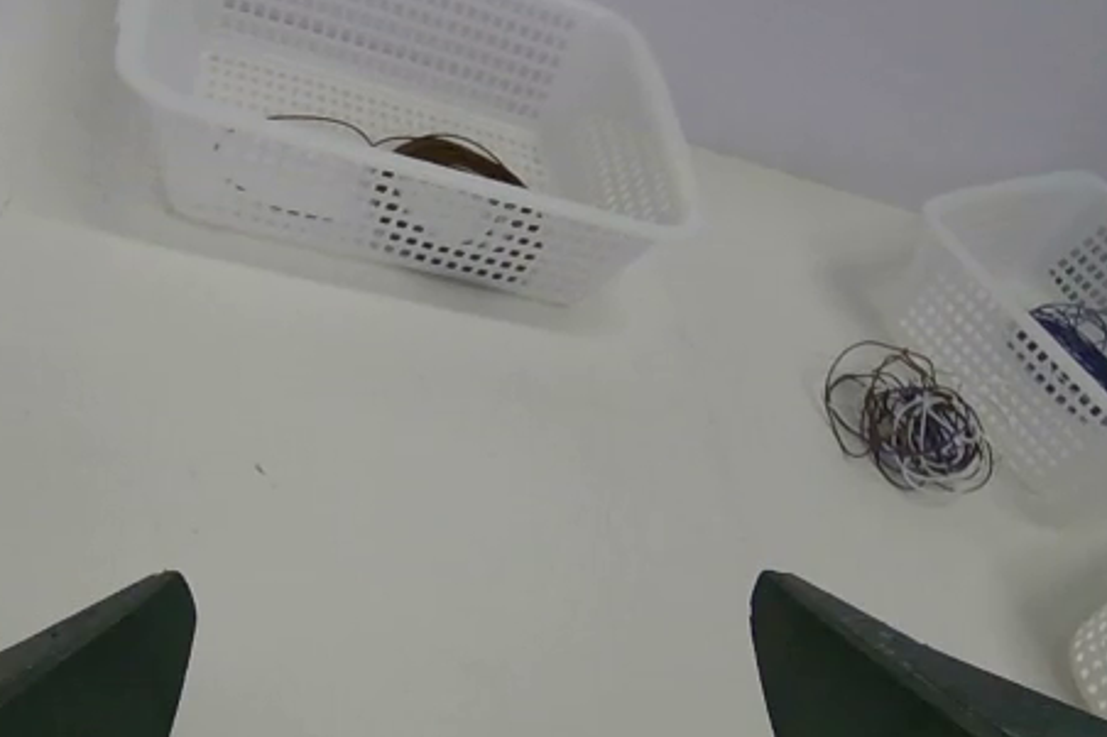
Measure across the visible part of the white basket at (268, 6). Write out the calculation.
True size ≈ 34.6 cm
Opposite edges: (122, 26), (687, 168)
Size in pixels = sqrt((687 - 122)^2 + (168 - 26)^2) = 583 px
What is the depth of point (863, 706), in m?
0.107
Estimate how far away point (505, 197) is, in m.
0.531
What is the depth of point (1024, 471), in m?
0.745
